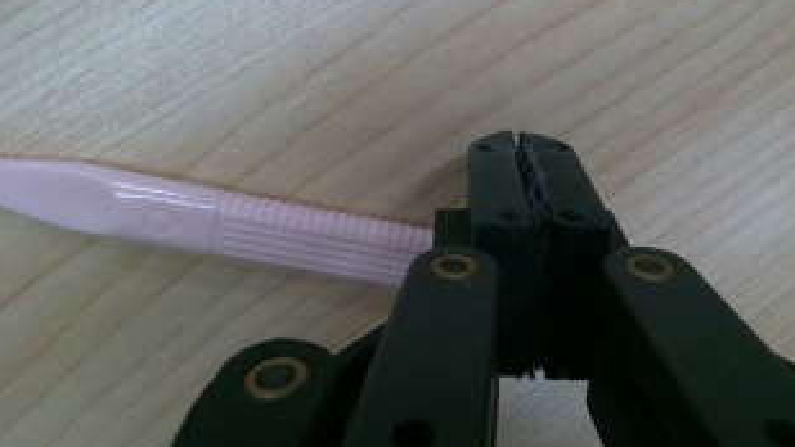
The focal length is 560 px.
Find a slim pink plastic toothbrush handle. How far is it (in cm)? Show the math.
Pixel: (173, 217)
Edges: (164, 244), (176, 181)
Span in pixels = √((176 - 164)² + (244 - 181)²) = 64 px
Actual span ≈ 1.2 cm
Distance from the camera = focal length · actual span / span in pixels = 560 · 1.2 / 64 = 10.5 cm
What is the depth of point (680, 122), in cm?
11.7
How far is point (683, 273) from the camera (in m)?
0.07
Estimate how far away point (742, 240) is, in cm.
12.4
